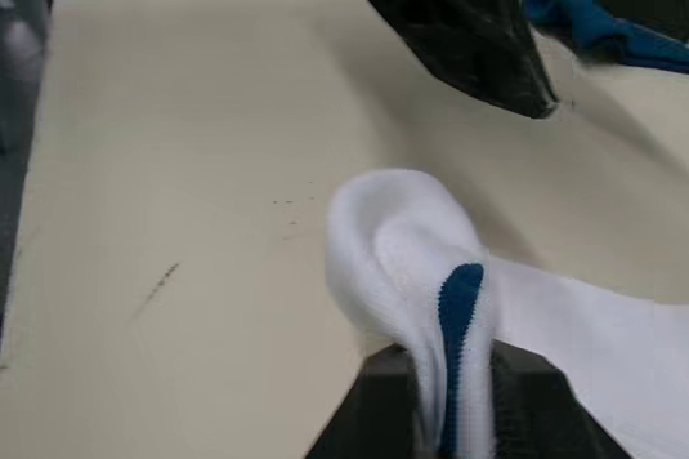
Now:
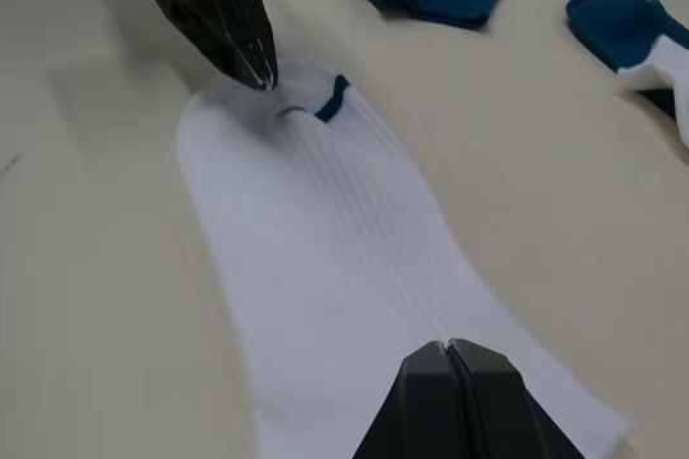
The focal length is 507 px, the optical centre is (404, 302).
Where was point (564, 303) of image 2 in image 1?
out of view
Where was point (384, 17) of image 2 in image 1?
[584, 65]
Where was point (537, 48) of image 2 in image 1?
out of view
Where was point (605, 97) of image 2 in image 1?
out of view
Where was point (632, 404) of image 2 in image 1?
out of view
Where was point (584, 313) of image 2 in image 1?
out of view
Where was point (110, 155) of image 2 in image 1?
[266, 264]
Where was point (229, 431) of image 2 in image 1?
out of view
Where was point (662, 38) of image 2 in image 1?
out of view
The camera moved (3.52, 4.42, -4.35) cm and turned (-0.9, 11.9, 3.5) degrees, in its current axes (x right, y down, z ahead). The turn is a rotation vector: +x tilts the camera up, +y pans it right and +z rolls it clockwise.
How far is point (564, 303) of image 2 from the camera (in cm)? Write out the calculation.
Same point in image 1: out of view, so can't triangulate
Depth by eye ≈ 17.4 cm
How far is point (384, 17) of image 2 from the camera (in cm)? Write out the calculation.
Same point in image 1: (584, 65)
Lens distortion: small
Without the rotation = (584, 65) rotated by (0.9, -11.9, -3.5) degrees = (459, 60)
Disparity in x = 459 − 384 = 75 px
Pixels from centre = 459 − 404 = 55 px
Depth = (focal length × move right − pixels from centre × move ahead) ÷ disparity = (507 × 3.52 − 55 × (-4.35)) ÷ 75 = (1784.64 − (-239.25)) ÷ 75 = 2023.89 ÷ 75 = 27.0 cm
